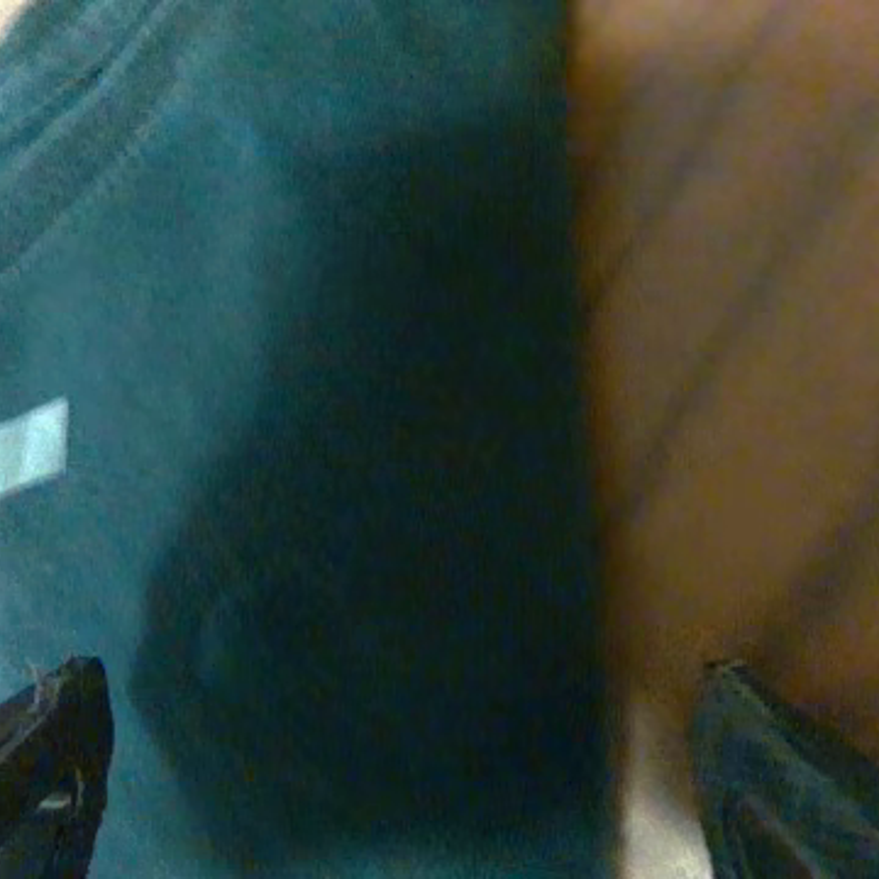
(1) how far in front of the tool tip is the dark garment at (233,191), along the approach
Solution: 2.7 inches
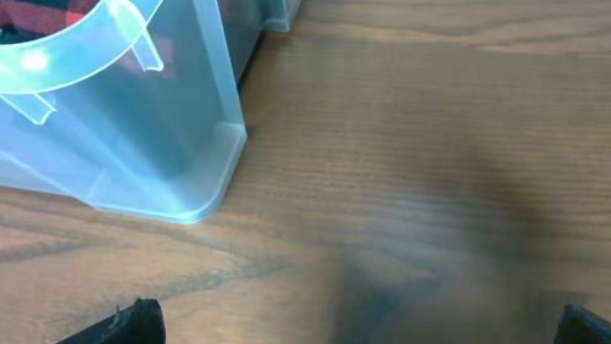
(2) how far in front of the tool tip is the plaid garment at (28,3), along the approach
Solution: 5.6 inches
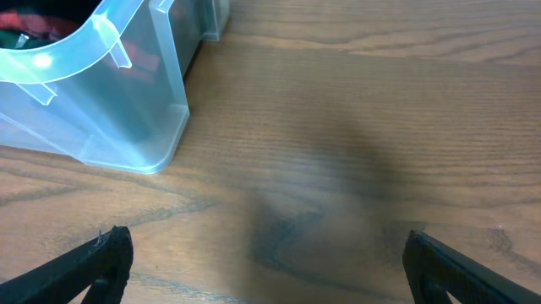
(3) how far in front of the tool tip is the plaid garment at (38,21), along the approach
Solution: 5.8 inches
